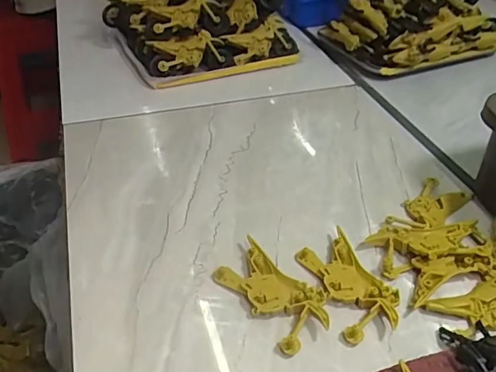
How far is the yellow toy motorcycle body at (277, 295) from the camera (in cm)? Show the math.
Edge pixels: (247, 240), (329, 327)
Physical span ≈ 9.4 cm
Span in the image = √((329 − 247)² + (327 − 240)²) = 120 px
Focal length ≈ 470 px
Distance from the camera = focal length × physical span / span in the image = 470 × 9.4 / 120 = 36.8 cm
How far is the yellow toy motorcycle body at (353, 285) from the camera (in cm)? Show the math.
Edge pixels: (336, 226), (396, 326)
Physical span ≈ 9.3 cm
Span in the image = √((396 − 336)² + (326 − 226)²) = 117 px
Distance from the camera = focal length × physical span / span in the image = 470 × 9.3 / 117 = 37.4 cm
